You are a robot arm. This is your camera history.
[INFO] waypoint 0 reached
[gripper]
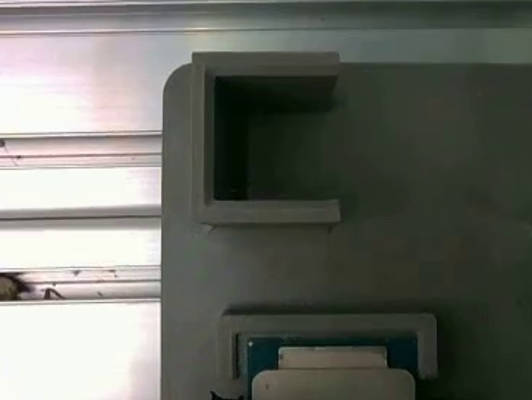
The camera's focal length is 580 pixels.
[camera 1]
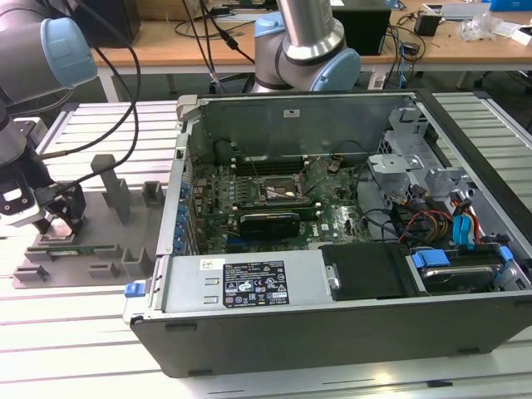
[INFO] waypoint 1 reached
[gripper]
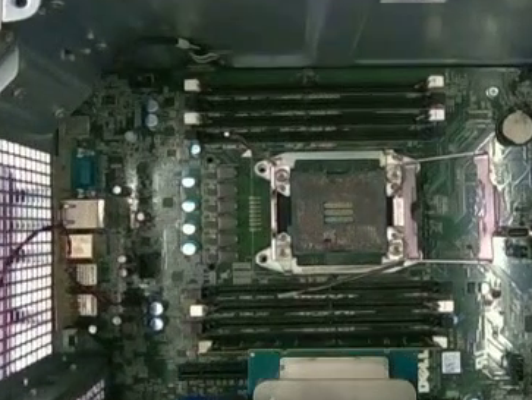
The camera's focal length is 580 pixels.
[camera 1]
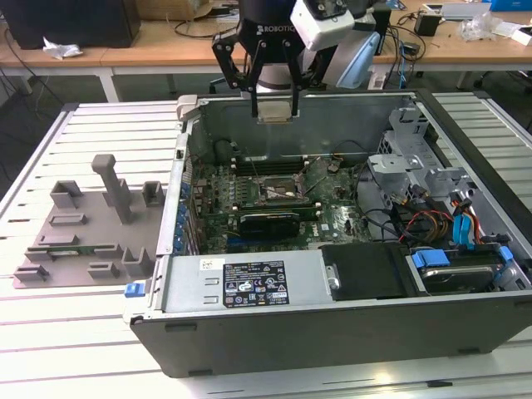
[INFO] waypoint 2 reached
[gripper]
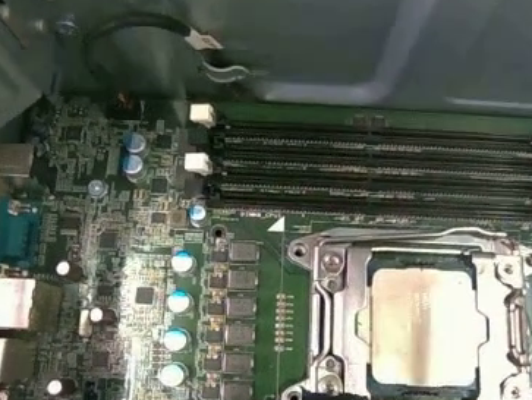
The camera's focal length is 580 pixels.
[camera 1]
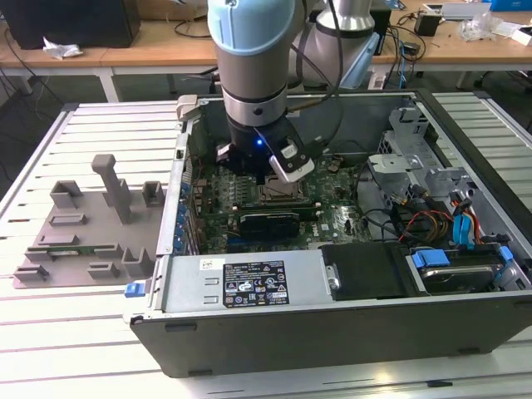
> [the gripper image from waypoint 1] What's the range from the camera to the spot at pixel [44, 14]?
The depth is 9.9 in.
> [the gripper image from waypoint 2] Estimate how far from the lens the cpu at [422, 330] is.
It's about 8.6 in away.
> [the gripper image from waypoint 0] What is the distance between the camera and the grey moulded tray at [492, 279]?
6.4 in, roughly.
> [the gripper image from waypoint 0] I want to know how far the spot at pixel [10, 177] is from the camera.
Looks like 6.9 in.
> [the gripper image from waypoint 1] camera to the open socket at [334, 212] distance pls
Maybe 14.2 in.
